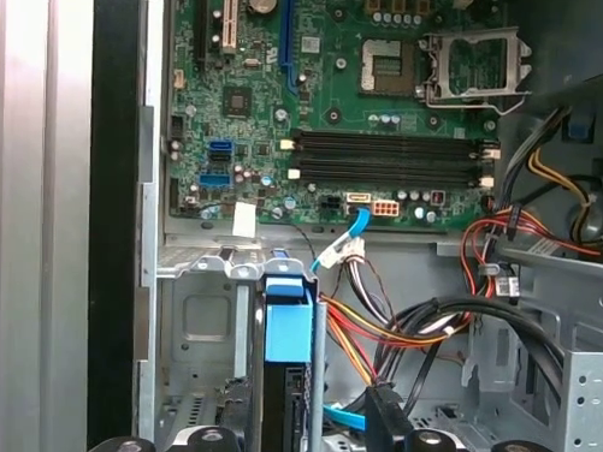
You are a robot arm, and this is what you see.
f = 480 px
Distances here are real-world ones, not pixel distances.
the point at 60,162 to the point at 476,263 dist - 328 mm
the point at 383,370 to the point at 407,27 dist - 248 mm
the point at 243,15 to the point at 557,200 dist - 281 mm
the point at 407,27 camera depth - 356 mm
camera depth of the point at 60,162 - 354 mm
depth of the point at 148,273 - 200 mm
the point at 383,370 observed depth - 318 mm
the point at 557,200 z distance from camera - 386 mm
